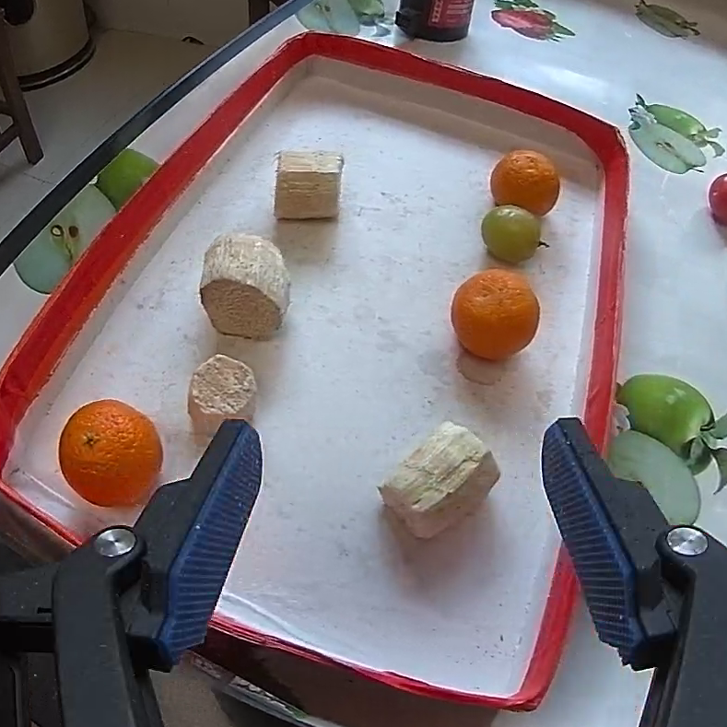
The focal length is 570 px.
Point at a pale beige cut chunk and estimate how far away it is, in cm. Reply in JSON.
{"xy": [246, 278], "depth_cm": 20.3}
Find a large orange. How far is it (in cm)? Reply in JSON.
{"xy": [108, 440], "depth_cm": 15.7}
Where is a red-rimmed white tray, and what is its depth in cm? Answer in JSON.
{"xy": [462, 615], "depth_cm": 16.7}
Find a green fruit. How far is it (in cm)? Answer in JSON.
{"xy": [129, 170], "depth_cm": 25.2}
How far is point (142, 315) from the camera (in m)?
0.222
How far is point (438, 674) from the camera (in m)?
0.152
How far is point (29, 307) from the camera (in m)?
0.203
